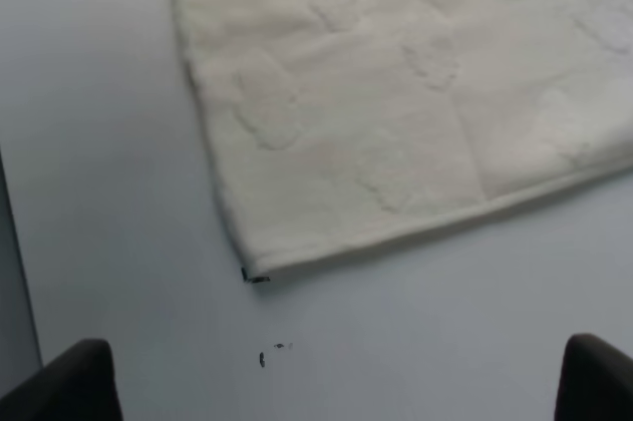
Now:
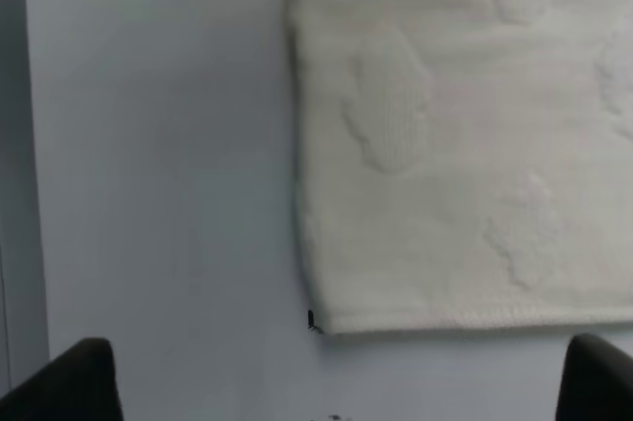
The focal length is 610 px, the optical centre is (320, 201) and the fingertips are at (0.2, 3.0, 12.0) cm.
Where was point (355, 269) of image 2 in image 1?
[267, 221]
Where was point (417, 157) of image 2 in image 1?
[296, 135]
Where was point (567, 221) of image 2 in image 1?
[411, 156]
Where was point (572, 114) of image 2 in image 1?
[394, 82]
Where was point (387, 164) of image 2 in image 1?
[275, 144]
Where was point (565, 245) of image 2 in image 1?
[414, 173]
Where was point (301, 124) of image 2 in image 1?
[207, 129]
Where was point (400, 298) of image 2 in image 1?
[305, 236]
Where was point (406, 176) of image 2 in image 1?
[291, 150]
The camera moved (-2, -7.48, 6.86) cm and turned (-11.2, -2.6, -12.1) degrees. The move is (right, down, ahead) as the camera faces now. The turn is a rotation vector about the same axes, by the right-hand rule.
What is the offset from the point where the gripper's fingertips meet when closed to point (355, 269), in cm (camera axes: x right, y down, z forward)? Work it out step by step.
In image 1: (267, 221)
Lens distortion: small
With the camera's turn undone = (267, 221) rotated by (11.2, 2.6, 12.1) degrees = (304, 93)
Disparity in y = 93 - 269 = -176 px
Pixels from centre = 93 - 201 = -108 px
Depth = (focal length * move down - pixels from centre * move ahead) / disparity = (610 * (-7.48) - (-108) * 6.86) / (-176) = (-4562.8 - (-740.88)) / (-176) = -3821.92 / (-176) = 21.7 cm
Right of the camera = (x - centre x) * depth / focal length = (355 - 320) * 21.7 / 610 = 1.2 cm
Down from the camera = (y - centre y) * depth / focal length = (269 - 201) * 21.7 / 610 = 2.4 cm
From the fingertips = (right, down, depth) - fingertips = (1.2, 2.4, 21.7) - (0.2, 3.0, 12.0) = (1.0, -0.6, 9.7) cm
If I closed now, would that point be between the fingertips? no
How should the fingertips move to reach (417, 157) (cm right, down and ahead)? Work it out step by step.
In image 1: (296, 135)
Lens distortion: small
With the camera's turn undone = (296, 135) rotated by (11.2, 2.6, 12.1) degrees = (351, 10)
Disparity in y = 10 - 157 = -147 px
Pixels from centre = 10 - 201 = -191 px
Depth = (focal length * move down - pixels from centre * move ahead) / disparity = (610 * (-7.48) - (-191) * 6.86) / (-147) = (-4562.8 - (-1310.26)) / (-147) = -3252.54 / (-147) = 22.1 cm
Right of the camera = (x - centre x) * depth / focal length = (417 - 320) * 22.1 / 610 = 3.5 cm
Down from the camera = (y - centre y) * depth / focal length = (157 - 201) * 22.1 / 610 = -1.6 cm
From the fingertips = (right, down, depth) - fingertips = (3.5, -1.6, 22.1) - (0.2, 3.0, 12.0) = (3.3, -4.6, 10.1) cm
If I closed now, would that point be between the fingertips? no
